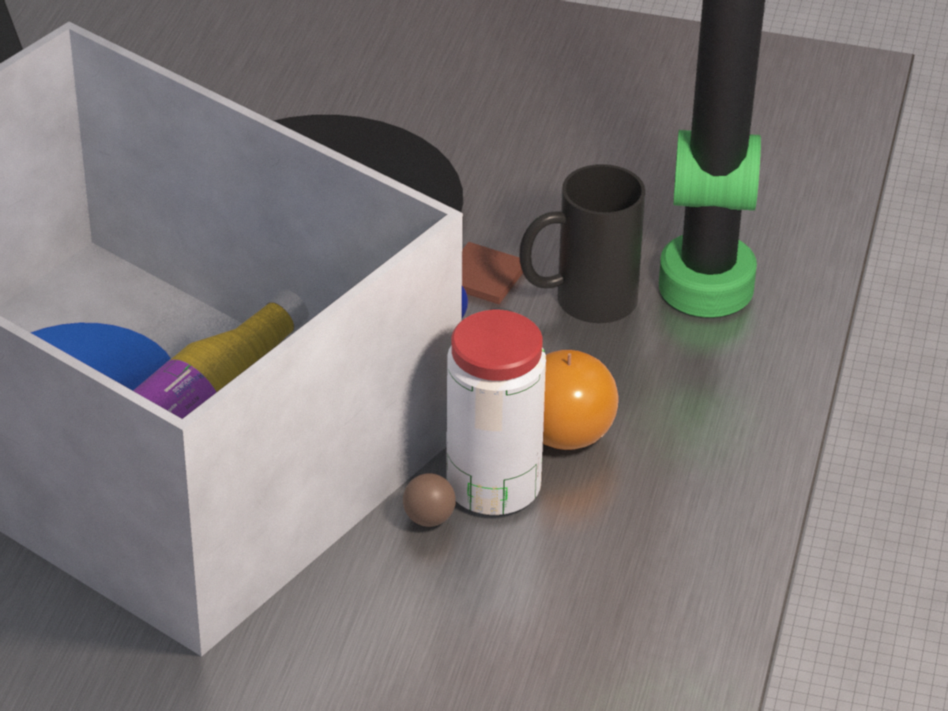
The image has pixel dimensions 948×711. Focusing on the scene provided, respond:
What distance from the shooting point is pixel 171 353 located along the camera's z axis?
2128 millimetres

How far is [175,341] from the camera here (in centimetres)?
213.9

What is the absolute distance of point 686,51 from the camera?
246.9 centimetres

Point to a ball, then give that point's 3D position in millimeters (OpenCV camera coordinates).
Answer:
(429, 499), at (-33, 108, 1958)

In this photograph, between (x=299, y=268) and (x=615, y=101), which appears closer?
(x=299, y=268)

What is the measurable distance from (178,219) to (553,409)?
362mm

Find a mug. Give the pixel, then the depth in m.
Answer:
(594, 243), 2.113 m

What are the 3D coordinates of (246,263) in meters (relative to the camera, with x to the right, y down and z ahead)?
(-0.182, -0.074, 2.109)

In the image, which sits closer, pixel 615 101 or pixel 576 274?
pixel 576 274

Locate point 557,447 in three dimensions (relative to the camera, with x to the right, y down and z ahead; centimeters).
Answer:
(6.4, 7.1, 203.1)

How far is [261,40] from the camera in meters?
2.474

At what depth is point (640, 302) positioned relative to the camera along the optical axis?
218.9cm

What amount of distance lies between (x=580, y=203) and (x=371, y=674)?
483 mm

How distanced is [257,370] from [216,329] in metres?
0.374

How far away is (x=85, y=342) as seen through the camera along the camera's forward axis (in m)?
2.115

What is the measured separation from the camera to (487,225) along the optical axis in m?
2.265

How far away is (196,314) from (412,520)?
309 millimetres

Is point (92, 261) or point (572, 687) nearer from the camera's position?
point (572, 687)

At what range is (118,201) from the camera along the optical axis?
2.178 m
